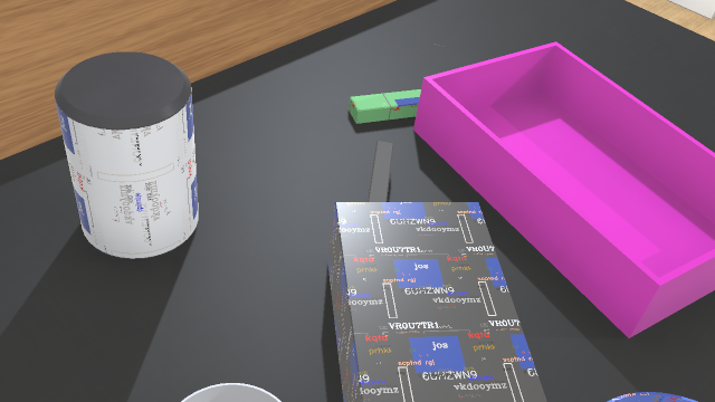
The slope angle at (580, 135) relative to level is 0°.
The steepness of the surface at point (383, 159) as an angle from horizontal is 0°.
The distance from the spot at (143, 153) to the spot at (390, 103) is 25 cm.
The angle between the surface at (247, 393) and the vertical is 1°.
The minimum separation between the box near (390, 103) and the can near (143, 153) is 16 cm.
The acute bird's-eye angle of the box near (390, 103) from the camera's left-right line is 19°.
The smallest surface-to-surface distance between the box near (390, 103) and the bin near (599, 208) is 1 cm.
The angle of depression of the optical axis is 42°.
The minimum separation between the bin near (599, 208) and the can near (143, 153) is 19 cm.
